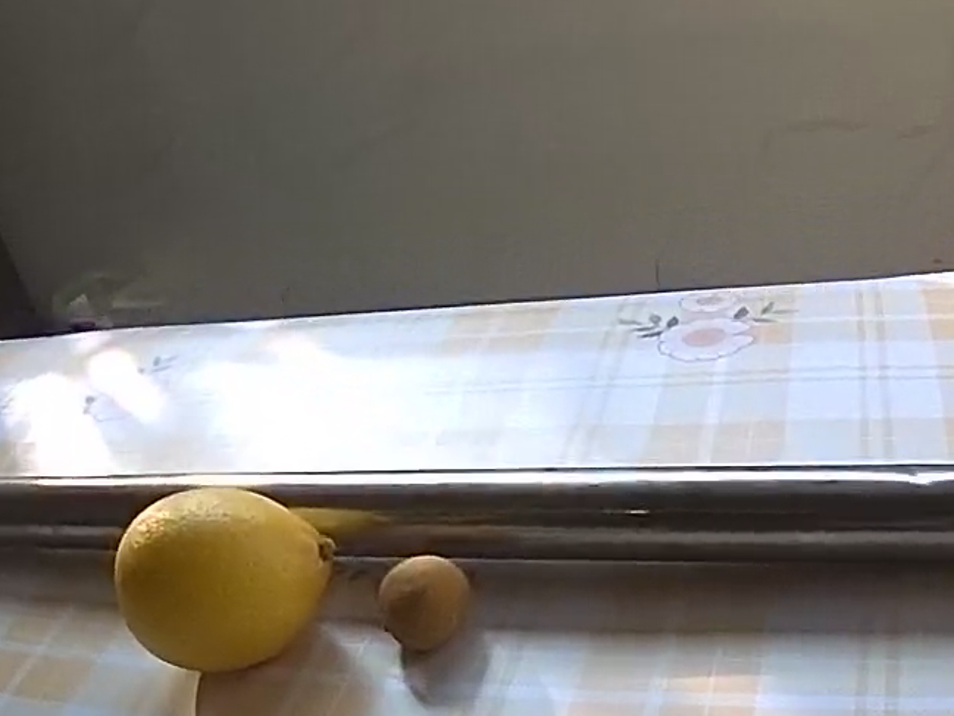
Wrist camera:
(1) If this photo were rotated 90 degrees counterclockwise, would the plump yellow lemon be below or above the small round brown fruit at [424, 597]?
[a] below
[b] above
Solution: [a] below
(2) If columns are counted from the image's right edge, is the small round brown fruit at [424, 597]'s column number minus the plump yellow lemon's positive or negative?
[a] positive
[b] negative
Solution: [b] negative
